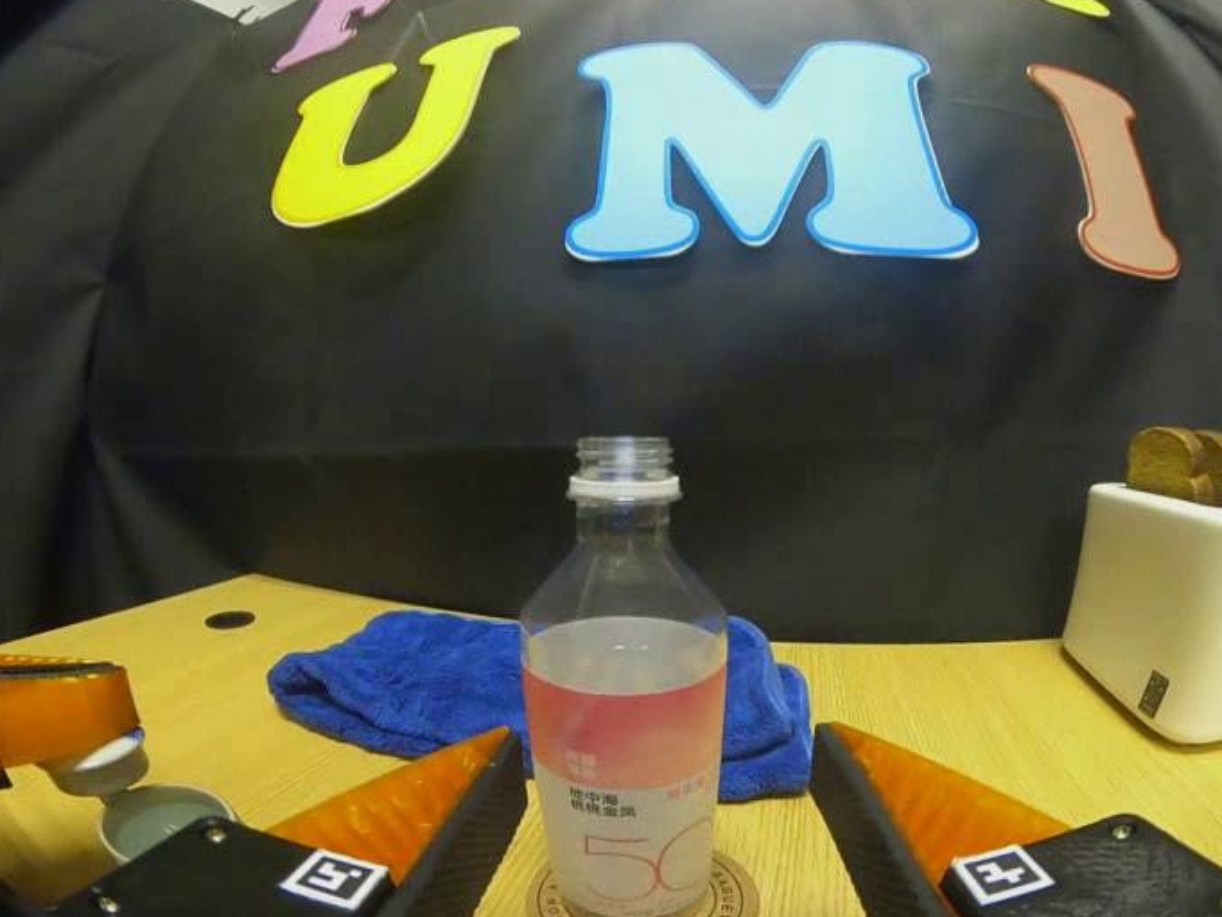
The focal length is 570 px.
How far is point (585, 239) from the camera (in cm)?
45.4
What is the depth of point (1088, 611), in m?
0.34
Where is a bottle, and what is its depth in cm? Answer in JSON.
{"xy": [627, 620], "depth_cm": 13.5}
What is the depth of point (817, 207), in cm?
41.2
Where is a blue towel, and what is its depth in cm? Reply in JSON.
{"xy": [411, 688], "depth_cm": 31.3}
